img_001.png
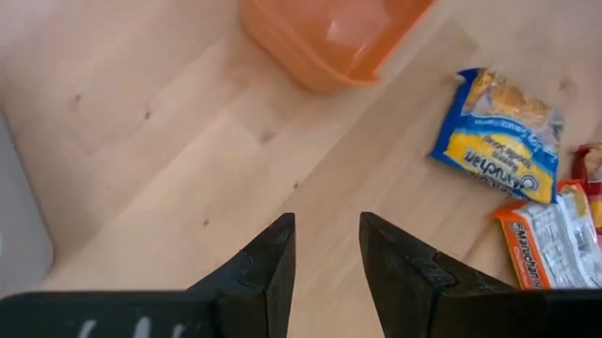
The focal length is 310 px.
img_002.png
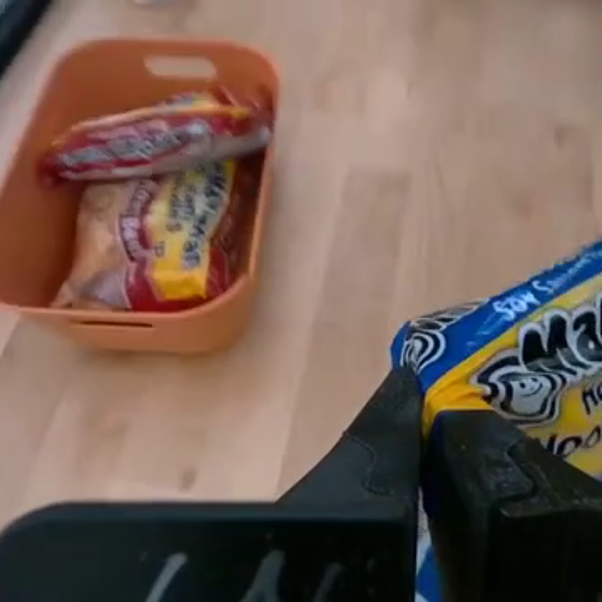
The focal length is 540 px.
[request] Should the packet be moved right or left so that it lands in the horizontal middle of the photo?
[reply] Right
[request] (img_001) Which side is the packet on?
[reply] Right
